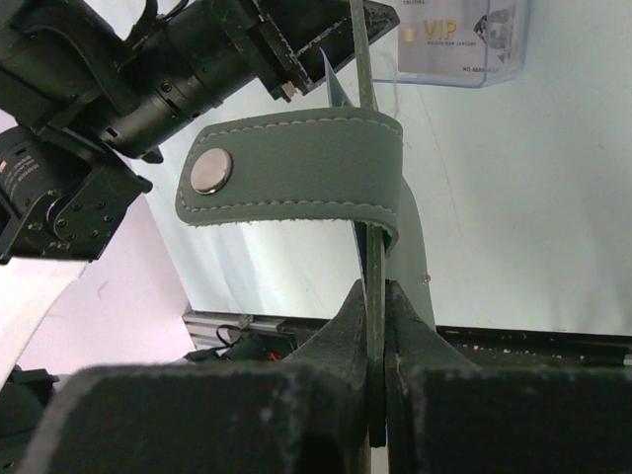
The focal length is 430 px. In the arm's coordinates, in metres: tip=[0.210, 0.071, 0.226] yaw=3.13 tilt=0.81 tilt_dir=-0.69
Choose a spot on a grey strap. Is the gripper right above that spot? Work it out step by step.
Grey strap: at (317, 157)
Spot straight below the gripper: (571, 170)
Offset right in the image ≈ 0.020 m (as if seen from straight overhead; perspective puts the point's pixel left of the landing spot)
Offset up in the image ≈ 0.056 m
Image right, in the arm's axes = (cos(yaw), sin(yaw)) = (cos(3.13), sin(3.13)) = (-1.000, 0.012)
Image up, in the arm's axes = (-sin(yaw), cos(yaw)) = (-0.012, -1.000)
Move = offset right · image right + offset up · image up = 0.020 · (-1.000, 0.012) + 0.056 · (-0.012, -1.000) = (-0.021, -0.056) m
Target = tip + move = (0.210, 0.071) + (-0.021, -0.056) = (0.189, 0.015) m
Length of the move = √((-0.021)² + (-0.056)²) = 0.060 m
Lined up (within 0.02 m)? 0.060 ≥ 0.02, so no
